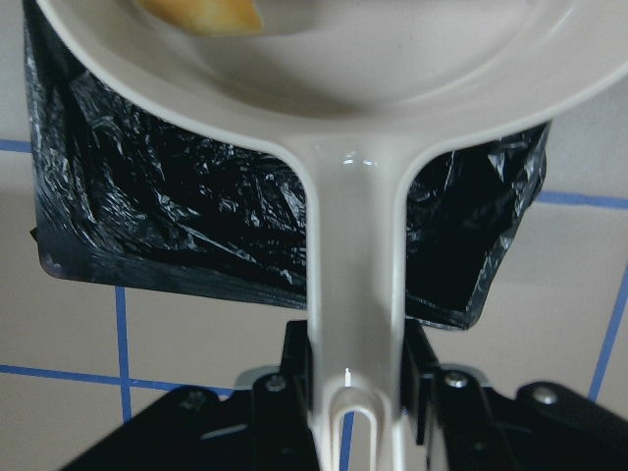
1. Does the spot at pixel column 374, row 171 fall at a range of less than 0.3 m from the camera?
yes
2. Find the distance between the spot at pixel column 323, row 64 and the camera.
It's about 0.183 m away.
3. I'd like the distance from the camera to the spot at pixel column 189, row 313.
It's 0.451 m away.
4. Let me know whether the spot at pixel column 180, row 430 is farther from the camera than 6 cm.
yes
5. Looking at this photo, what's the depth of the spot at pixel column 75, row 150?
0.313 m from the camera.
